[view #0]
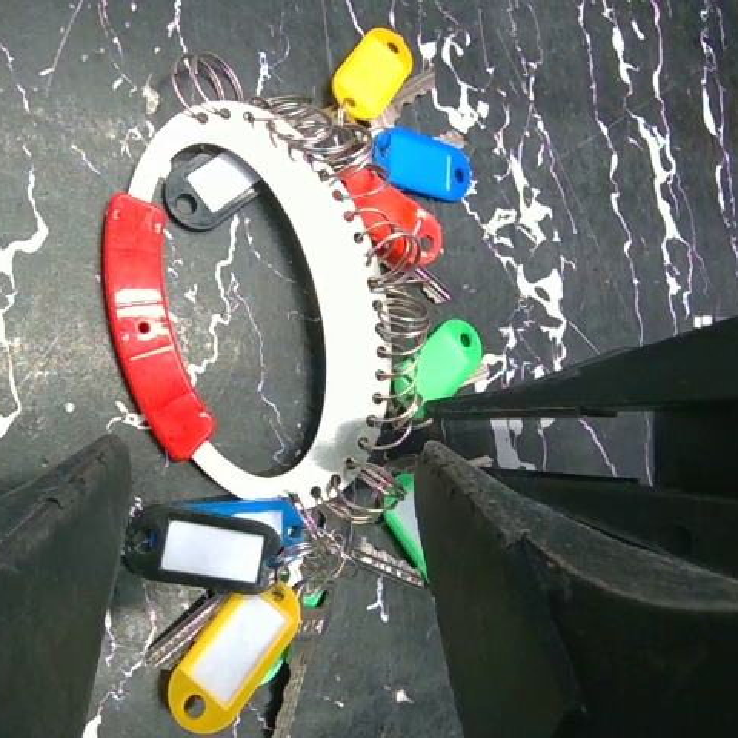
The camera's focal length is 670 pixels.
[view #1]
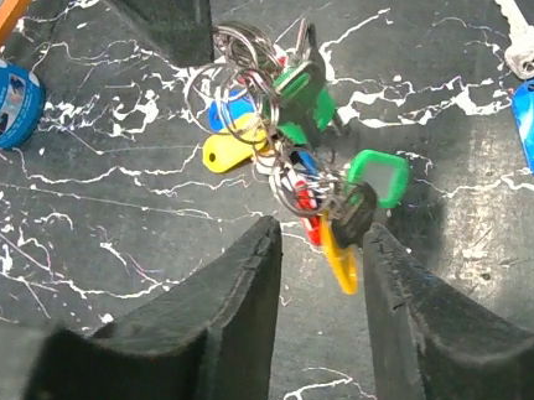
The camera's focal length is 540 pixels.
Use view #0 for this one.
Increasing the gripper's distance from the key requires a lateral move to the right.
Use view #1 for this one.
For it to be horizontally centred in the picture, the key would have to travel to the left.
